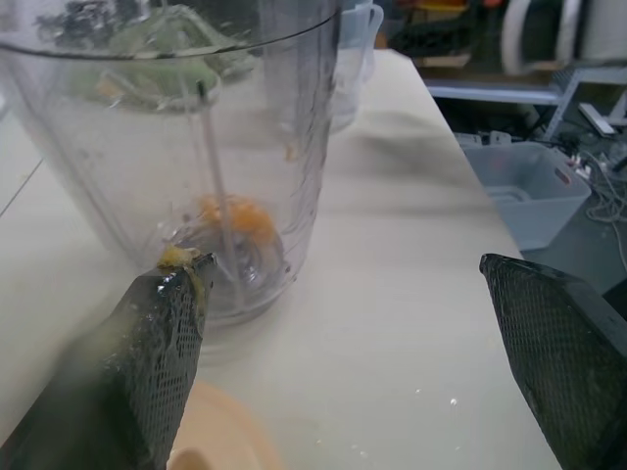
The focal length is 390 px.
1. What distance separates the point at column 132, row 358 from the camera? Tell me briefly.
5.7 cm.
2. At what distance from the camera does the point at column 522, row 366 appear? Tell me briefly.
8.1 cm or so.
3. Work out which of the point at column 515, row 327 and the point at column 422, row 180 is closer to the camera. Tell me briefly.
the point at column 515, row 327
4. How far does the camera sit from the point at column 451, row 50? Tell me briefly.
31.3 cm.
